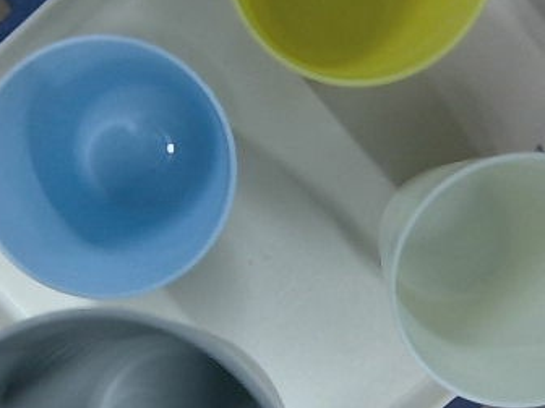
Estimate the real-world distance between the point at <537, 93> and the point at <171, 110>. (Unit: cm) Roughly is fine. 13
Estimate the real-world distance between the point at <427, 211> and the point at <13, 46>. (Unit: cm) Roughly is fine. 16
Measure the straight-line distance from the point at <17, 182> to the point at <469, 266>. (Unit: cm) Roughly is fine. 16
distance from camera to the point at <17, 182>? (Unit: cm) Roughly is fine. 24
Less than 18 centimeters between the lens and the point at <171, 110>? No.
